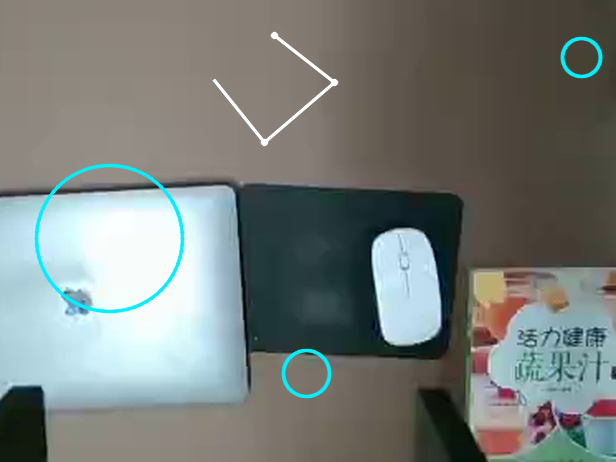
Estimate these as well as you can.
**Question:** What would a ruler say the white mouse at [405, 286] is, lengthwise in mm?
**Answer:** 112 mm.

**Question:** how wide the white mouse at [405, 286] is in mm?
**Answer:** 57 mm.

